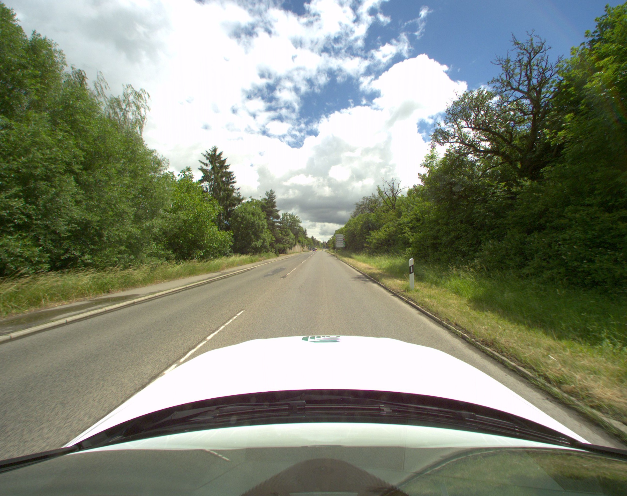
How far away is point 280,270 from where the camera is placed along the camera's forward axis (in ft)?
55.3

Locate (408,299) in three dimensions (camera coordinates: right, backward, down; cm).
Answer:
(252, -649, 144)

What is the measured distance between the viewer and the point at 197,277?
14.5 metres

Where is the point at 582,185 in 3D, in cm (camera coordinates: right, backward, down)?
(718, -636, -164)

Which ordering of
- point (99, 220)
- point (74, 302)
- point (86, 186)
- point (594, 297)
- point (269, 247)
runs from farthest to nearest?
point (269, 247)
point (86, 186)
point (99, 220)
point (74, 302)
point (594, 297)

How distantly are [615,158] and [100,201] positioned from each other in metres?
16.6

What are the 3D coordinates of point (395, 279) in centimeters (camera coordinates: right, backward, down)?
(324, -981, 137)

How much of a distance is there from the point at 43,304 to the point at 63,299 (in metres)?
0.56

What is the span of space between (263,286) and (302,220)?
67334 millimetres

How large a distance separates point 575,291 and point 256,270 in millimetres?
16677

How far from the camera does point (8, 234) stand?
24.4 feet

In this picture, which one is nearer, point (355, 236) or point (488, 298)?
point (488, 298)

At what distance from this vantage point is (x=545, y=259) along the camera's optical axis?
7239 millimetres

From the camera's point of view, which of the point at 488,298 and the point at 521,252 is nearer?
the point at 488,298

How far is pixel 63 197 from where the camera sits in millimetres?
7605

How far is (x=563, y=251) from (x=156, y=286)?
15333mm

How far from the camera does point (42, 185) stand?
771 centimetres

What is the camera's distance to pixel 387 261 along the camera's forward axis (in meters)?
17.3

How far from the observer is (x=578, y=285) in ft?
20.3

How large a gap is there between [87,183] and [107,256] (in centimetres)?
324

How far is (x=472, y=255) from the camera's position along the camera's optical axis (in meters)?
10.2

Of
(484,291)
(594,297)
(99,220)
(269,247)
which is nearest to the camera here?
(594,297)
